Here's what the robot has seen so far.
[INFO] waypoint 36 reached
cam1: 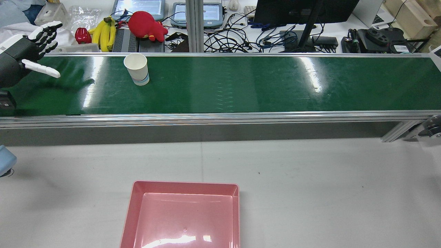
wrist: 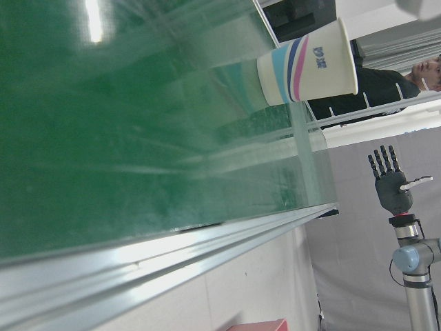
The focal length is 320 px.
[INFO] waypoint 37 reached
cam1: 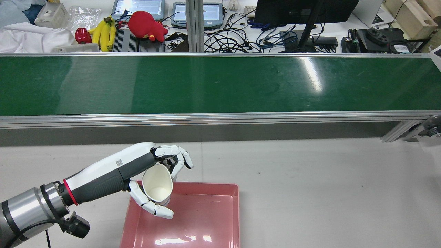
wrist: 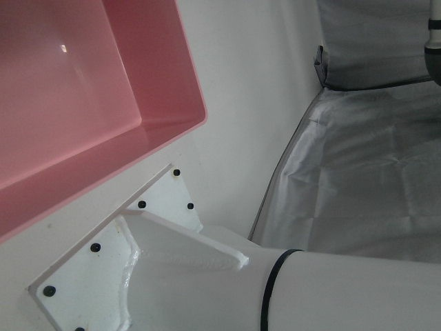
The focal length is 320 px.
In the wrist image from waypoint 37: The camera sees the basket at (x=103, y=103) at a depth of 38.0cm.
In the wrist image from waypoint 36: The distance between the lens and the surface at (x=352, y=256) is 150.3cm.
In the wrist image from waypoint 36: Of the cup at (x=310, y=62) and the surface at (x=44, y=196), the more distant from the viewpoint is the cup at (x=310, y=62).
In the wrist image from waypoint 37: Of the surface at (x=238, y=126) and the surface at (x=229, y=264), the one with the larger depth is the surface at (x=238, y=126).
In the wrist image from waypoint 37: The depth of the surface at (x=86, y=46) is 36.4cm.
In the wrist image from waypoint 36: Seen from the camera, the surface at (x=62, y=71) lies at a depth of 8.9cm.
